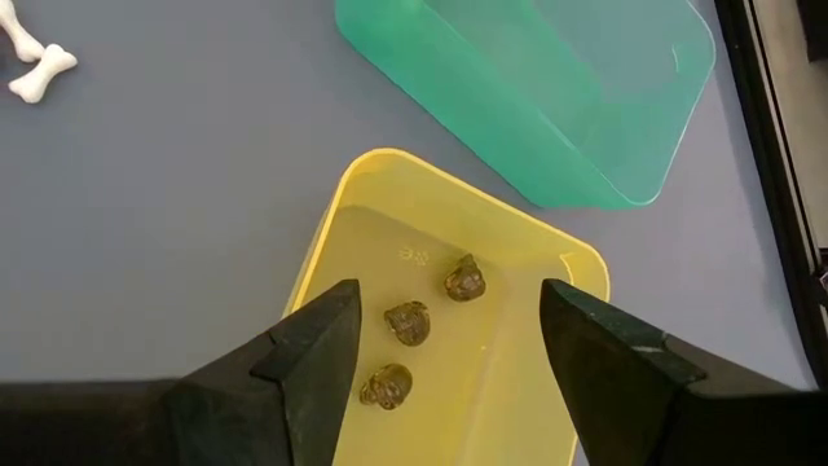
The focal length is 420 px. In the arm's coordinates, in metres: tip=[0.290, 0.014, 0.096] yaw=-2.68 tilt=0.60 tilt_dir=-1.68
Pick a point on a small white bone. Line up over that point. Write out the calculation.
Small white bone: pixel (58, 60)
Going straight down, the gripper lands at: (361, 298)
Offset right in the image ≈ -0.126 m
Offset up in the image ≈ 0.093 m
Image right, in the arm's axes = (cos(yaw), sin(yaw)) = (cos(-2.68), sin(-2.68)) = (-0.895, -0.445)
Image up, in the arm's axes = (-sin(yaw), cos(yaw)) = (0.445, -0.895)
Move = offset right × image right + offset up × image up = -0.126 × (-0.895, -0.445) + 0.093 × (0.445, -0.895) = (0.154, -0.027) m
Goal = tip + move = (0.290, 0.014) + (0.154, -0.027) = (0.444, -0.013) m
Length of the move = √(0.154² + (-0.027)²) = 0.156 m
Lined up to begin with (within 0.02 m)? 0.156 ≥ 0.02, so no
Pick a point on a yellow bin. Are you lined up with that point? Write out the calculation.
Yellow bin: pixel (481, 416)
Going straight down, the gripper lands at: (361, 298)
Offset right in the image ≈ 0.063 m
Offset up in the image ≈ -0.059 m
Image right, in the arm's axes = (cos(yaw), sin(yaw)) = (cos(-2.68), sin(-2.68)) = (-0.895, -0.445)
Image up, in the arm's axes = (-sin(yaw), cos(yaw)) = (0.445, -0.895)
Move = offset right × image right + offset up × image up = 0.063 × (-0.895, -0.445) + (-0.059) × (0.445, -0.895) = (-0.083, 0.025) m
Goal = tip + move = (0.290, 0.014) + (-0.083, 0.025) = (0.207, 0.039) m
Length of the move = √((-0.083)² + 0.025²) = 0.087 m
Lined up (within 0.02 m)? 0.087 ≥ 0.02, so no
